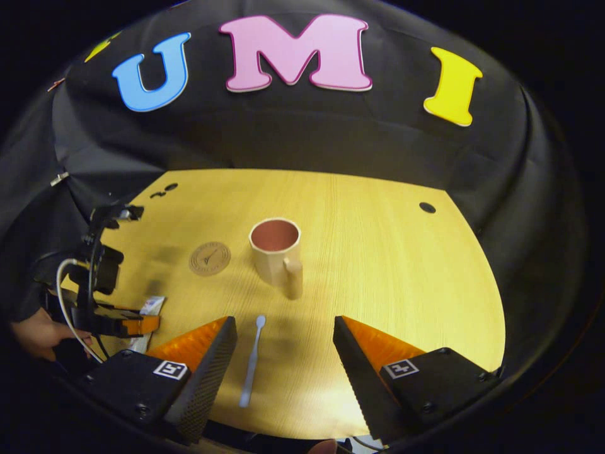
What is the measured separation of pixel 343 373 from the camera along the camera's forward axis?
210mm

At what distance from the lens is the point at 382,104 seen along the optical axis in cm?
39.9

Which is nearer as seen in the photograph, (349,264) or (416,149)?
(349,264)

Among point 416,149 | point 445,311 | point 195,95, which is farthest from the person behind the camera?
point 416,149

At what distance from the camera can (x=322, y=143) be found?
21.02 inches

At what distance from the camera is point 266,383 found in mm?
196

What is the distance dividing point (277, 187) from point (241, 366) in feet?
1.70

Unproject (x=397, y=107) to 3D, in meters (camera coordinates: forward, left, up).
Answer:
(0.395, -0.255, 0.350)

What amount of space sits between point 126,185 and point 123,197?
0.08 meters

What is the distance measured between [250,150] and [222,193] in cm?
17.9

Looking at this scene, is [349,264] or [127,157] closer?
[349,264]

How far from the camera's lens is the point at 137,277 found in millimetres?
321

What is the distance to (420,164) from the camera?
538mm

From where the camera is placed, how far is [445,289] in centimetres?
30.9

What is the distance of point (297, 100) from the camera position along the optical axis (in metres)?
0.42

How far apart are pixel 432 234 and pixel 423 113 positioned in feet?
1.20

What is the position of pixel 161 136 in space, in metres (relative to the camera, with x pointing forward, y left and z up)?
(0.511, 0.480, 0.368)
